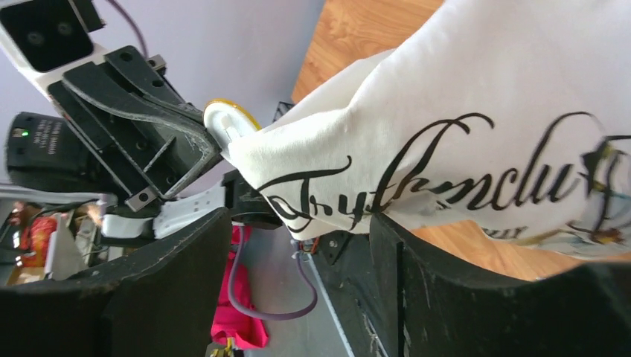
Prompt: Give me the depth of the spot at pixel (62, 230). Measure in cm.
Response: 63.9 cm

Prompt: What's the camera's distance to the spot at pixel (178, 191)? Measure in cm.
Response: 20.5 cm

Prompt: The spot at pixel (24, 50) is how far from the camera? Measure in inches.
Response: 7.9 in

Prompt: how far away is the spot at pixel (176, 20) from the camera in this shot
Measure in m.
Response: 0.566 m

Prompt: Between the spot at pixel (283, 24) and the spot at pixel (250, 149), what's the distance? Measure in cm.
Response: 57.3 cm

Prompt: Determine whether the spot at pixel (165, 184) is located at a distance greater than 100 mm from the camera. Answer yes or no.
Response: yes

